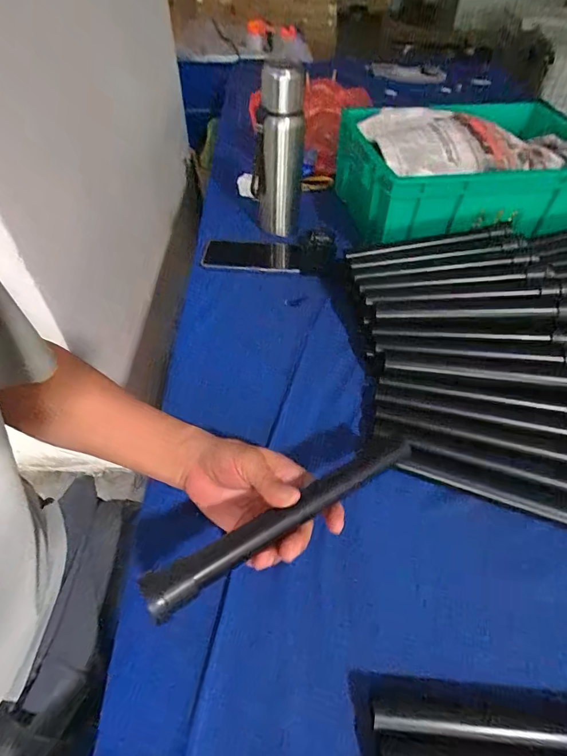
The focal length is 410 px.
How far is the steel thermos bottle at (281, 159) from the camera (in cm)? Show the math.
Edge pixels: (286, 61), (273, 235)
Physical size ≈ 27.0 cm
Apparent size = sqrt((286 - 273)^2 + (235 - 61)^2) = 174 px
Depth = focal length * physical size / apparent size = 410 * 27.0 / 174 = 63.6 cm
